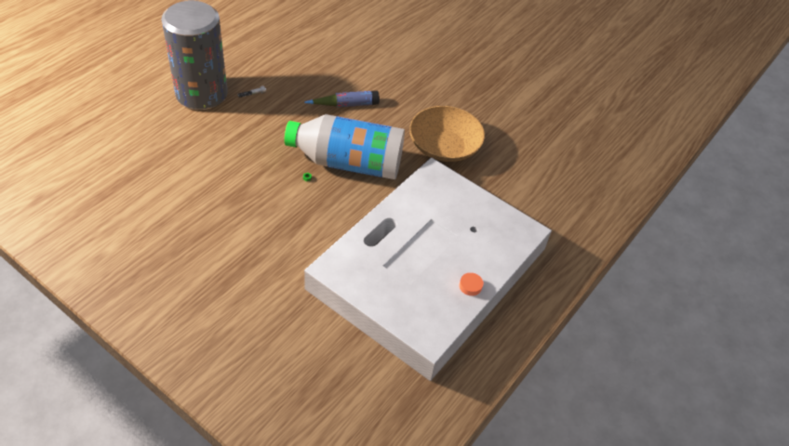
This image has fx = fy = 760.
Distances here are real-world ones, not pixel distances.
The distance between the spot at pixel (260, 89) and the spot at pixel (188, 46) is 12.7 centimeters.
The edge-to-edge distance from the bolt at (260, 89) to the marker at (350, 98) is 5.7 centimeters.
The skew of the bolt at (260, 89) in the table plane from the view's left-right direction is 27 degrees.
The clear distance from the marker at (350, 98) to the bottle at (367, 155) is 6.0 centimeters.
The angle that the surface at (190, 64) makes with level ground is 90 degrees.
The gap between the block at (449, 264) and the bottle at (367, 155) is 1.9 centimeters.
